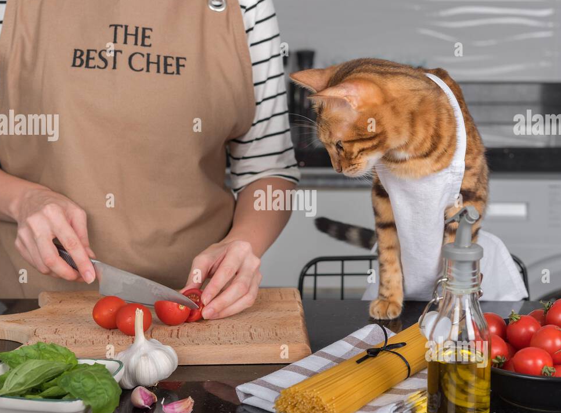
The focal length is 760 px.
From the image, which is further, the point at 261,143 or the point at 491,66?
the point at 491,66

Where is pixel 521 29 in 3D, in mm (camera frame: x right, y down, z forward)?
(950, -699, 2996)

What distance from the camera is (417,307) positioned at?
1.34 m

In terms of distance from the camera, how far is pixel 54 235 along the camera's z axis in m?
1.27

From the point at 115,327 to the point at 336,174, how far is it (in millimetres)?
1443

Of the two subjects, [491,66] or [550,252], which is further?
[491,66]

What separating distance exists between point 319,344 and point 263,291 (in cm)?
23

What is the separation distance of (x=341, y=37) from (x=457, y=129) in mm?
1919

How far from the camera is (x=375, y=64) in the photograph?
1286 mm

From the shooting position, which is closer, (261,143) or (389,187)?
(389,187)

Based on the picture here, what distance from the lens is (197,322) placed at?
1212 millimetres

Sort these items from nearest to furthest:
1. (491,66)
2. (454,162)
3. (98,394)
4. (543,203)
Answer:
(98,394) < (454,162) < (543,203) < (491,66)

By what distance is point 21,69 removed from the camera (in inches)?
58.8

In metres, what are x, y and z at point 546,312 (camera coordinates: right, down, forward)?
(0.37, 0.15, 1.05)

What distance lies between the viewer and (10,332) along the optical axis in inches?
46.6

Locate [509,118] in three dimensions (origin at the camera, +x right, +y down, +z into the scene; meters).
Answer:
(0.91, -0.35, 3.01)

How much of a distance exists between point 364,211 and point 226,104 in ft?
3.44

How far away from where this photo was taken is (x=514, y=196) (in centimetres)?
250

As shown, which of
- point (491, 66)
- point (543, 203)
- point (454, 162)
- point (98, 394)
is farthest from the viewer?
point (491, 66)

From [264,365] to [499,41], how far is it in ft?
7.49

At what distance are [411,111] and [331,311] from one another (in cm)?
39

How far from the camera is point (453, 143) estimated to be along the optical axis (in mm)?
1193

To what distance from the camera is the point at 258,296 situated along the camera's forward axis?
4.47ft
